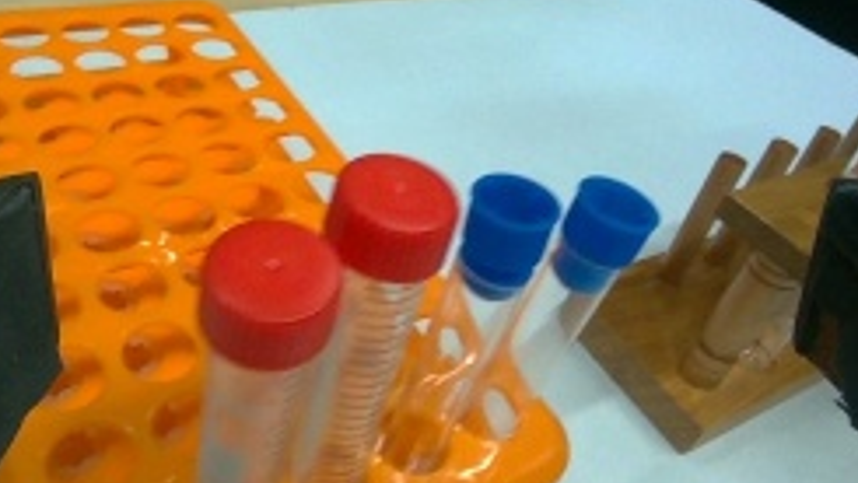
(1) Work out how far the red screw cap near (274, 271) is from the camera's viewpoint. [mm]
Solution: 108 millimetres, roughly.
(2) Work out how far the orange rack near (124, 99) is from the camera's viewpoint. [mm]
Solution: 269 millimetres, roughly.
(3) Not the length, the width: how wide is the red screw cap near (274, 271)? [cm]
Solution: 1.9 centimetres or so.
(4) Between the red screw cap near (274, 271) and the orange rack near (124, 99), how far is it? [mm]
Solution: I get 180 millimetres.
